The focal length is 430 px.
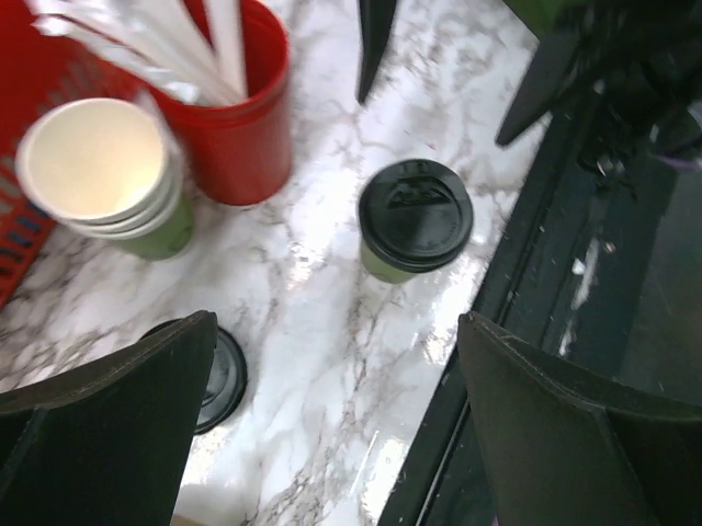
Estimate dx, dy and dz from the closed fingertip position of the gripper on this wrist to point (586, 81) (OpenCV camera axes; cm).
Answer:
(11.7, -10.8, 5.3)

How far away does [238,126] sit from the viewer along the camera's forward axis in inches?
12.06

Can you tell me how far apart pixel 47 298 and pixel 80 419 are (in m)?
0.381

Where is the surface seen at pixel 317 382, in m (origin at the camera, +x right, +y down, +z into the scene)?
(-0.033, 0.104, 0.389)

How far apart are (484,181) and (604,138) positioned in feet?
0.537

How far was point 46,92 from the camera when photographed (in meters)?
0.318

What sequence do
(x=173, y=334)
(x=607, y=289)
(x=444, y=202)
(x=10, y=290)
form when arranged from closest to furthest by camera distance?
(x=173, y=334) → (x=444, y=202) → (x=10, y=290) → (x=607, y=289)

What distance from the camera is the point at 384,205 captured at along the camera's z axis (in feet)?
1.045

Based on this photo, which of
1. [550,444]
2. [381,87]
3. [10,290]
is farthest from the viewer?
[381,87]

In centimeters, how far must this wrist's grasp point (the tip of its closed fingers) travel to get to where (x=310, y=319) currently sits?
25.9

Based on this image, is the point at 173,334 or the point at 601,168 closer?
the point at 173,334

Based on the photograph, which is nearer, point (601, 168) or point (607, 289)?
point (607, 289)

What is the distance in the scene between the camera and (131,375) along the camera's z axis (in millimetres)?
93

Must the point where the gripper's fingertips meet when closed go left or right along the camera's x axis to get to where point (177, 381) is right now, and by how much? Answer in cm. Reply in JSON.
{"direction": "left", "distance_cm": 4.2}

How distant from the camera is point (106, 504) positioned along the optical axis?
0.278 ft

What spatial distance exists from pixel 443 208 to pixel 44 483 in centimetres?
29.0

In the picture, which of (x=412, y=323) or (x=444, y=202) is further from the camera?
(x=412, y=323)

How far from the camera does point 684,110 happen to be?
514 millimetres

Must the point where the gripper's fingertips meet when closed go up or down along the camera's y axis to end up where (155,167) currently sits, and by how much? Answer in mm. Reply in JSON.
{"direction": "up", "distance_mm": 88}

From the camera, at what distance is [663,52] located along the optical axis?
0.173 meters

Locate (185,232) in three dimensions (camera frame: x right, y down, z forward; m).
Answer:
(-0.148, -0.031, 0.378)

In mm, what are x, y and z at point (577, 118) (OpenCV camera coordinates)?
(266, -178, 506)

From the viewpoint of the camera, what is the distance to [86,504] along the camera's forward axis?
0.257 ft

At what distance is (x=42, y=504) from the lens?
69mm

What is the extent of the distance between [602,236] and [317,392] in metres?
0.345

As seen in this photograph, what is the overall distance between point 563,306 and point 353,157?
0.267m

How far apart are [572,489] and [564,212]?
1.484 ft
